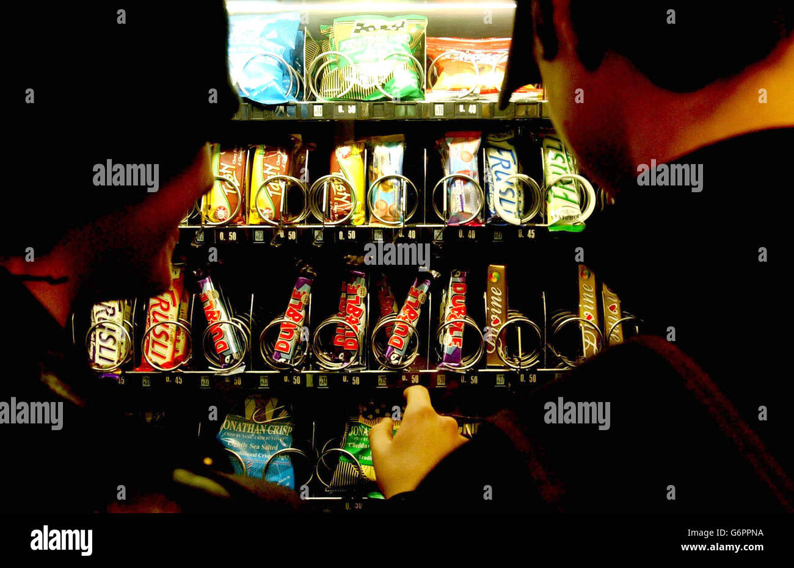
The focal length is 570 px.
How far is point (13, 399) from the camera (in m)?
0.366
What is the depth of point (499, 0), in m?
0.767
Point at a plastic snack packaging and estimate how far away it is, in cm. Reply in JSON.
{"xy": [463, 73], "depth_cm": 77.2}
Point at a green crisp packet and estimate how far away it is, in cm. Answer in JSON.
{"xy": [374, 58], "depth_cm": 75.8}
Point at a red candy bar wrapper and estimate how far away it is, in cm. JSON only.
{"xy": [167, 332], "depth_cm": 74.7}
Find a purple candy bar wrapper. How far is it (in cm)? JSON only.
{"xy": [453, 315], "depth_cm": 75.7}
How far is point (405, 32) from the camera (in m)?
0.772
